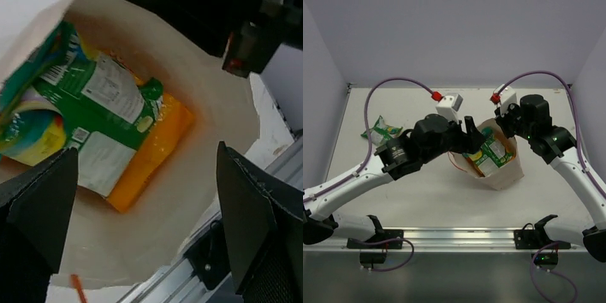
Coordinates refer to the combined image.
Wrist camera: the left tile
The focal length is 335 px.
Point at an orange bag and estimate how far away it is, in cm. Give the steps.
Location: (156, 154)
Endpoints: (122, 212), (181, 103)
Size in the image = √((181 − 122)² + (212 − 103)²) = 124 px
Physical size ≈ 12.4 cm
Depth = focal length × physical size / size in the image = 335 × 12.4 / 124 = 33.5 cm
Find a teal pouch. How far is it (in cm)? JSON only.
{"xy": [15, 91], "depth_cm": 26.2}
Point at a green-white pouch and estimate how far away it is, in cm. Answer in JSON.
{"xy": [108, 110], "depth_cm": 30.2}
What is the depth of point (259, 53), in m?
0.165
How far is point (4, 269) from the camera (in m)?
0.086
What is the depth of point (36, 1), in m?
0.481
